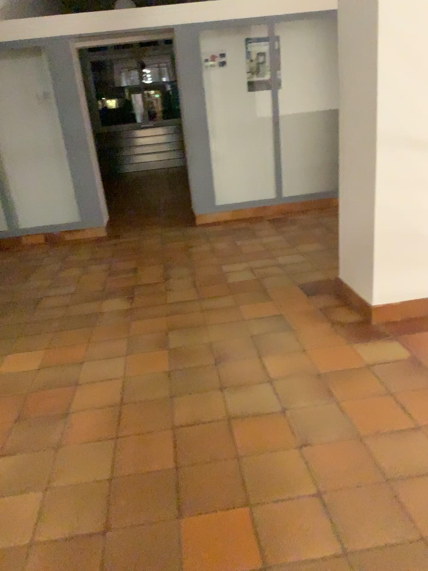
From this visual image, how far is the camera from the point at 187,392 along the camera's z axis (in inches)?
93.2

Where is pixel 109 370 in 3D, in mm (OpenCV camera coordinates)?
(-583, 511, 2648)

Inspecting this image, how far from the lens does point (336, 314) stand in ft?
9.83

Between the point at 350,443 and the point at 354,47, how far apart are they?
6.50 feet

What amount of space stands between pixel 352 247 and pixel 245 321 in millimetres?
841

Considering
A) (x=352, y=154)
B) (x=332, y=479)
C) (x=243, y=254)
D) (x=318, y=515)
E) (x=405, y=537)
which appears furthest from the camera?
(x=243, y=254)

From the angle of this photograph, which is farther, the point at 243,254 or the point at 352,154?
the point at 243,254

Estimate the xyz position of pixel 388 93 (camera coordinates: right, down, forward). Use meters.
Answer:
(0.92, -0.98, 2.49)

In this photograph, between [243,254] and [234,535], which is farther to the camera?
[243,254]

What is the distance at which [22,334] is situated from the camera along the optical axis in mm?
3219

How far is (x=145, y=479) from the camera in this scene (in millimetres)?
1833

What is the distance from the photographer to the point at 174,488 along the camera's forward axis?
1774 mm

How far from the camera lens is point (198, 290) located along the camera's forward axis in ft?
12.0

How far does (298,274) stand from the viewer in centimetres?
375

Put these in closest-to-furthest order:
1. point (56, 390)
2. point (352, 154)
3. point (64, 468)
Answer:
1. point (64, 468)
2. point (56, 390)
3. point (352, 154)

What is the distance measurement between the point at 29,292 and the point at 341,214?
2.63m

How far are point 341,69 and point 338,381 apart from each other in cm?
169

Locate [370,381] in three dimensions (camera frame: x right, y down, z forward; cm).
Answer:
(76, 50, 229)

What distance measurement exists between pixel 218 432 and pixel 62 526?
0.71 meters

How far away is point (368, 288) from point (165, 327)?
4.28ft

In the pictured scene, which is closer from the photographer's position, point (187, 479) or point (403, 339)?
point (187, 479)

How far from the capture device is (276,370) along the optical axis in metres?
2.48

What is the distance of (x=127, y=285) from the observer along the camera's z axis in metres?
3.93
